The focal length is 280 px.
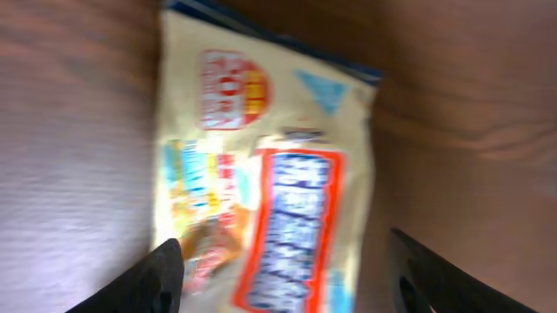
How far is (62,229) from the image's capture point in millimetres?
148

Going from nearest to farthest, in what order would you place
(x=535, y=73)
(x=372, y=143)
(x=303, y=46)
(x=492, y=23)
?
1. (x=303, y=46)
2. (x=372, y=143)
3. (x=492, y=23)
4. (x=535, y=73)

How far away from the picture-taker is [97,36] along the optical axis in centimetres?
14.0

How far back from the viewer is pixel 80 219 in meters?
0.15

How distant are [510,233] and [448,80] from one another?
22.7 cm

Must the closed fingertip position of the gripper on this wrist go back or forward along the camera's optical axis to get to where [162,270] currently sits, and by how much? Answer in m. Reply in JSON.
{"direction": "back", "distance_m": 0.017}

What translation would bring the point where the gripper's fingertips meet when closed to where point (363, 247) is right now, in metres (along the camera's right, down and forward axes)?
(0.075, 0.044, 0.147)

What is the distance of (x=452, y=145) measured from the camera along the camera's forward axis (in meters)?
0.27

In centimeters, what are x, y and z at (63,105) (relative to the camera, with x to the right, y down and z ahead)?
(-10.6, -2.5, 13.9)

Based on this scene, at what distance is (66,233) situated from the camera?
15.0cm

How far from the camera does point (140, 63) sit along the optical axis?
15.0 centimetres

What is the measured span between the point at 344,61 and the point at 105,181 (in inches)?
6.68

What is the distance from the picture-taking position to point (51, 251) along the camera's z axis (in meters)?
0.15

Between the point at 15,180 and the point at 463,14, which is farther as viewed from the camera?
the point at 463,14

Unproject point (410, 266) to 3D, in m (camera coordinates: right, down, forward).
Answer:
(0.037, 0.031, 0.078)

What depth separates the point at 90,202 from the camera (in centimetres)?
15.2

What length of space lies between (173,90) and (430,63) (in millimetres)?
209

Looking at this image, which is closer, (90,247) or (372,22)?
(90,247)

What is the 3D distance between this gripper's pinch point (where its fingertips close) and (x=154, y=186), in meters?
0.10

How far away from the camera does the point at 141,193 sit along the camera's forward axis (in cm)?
16.1

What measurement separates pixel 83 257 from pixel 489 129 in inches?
14.18

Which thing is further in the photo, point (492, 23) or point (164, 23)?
point (492, 23)

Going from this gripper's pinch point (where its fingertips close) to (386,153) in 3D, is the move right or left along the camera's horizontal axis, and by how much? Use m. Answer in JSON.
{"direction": "right", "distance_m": 0.092}

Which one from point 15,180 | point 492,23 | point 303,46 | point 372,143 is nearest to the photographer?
point 15,180

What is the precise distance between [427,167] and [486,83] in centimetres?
10.4

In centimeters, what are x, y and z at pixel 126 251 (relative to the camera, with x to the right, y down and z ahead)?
(-8.7, 5.6, 16.4)

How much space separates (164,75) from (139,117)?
1.06 inches
